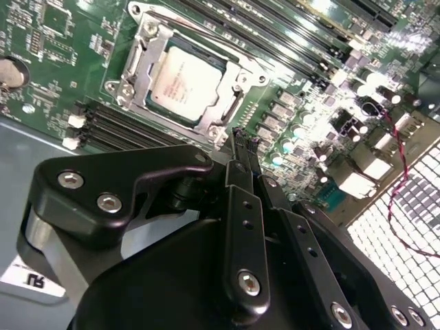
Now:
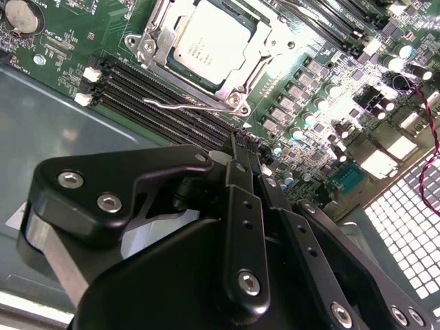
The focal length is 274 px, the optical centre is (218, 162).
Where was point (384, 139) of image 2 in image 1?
[361, 160]
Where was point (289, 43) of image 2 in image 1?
[261, 77]
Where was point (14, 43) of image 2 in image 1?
[4, 96]
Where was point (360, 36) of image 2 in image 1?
[326, 68]
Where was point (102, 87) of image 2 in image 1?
[88, 130]
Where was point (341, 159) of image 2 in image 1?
[322, 180]
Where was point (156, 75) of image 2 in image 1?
[137, 115]
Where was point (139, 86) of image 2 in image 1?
[122, 125]
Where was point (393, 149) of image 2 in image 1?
[369, 170]
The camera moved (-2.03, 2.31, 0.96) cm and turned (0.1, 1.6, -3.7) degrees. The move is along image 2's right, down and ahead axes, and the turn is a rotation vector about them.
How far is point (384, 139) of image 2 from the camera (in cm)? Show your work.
Match in image 1: (361, 160)
Lens distortion: small
Without the rotation = (361, 160) rotated by (-0.1, -1.6, 3.7) degrees = (351, 169)
Shift in x = 351 − 384 = -33 px
Pixels from centre = 351 − 218 = 133 px
Depth = (focal length × move right − pixels from centre × move ahead) / shift = (274 × (-2.03) − 133 × 0.96) / (-33) = (-556.22 − 127.68) / (-33) = -683.9 / (-33) = 20.7 cm
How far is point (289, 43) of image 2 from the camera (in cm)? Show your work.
Match in image 1: (261, 77)
Lens distortion: small
Without the rotation = (261, 77) rotated by (-0.1, -1.6, 3.7) degrees = (259, 81)
Shift in y = 81 − 43 = 38 px
Pixels from centre = 81 − 162 = -81 px
Depth = (focal length × move down − pixels from centre × move ahead) / shift = (274 × 2.31 − (-81) × 0.96) / 38 = (632.94 − (-77.76)) / 38 = 710.7 / 38 = 18.7 cm
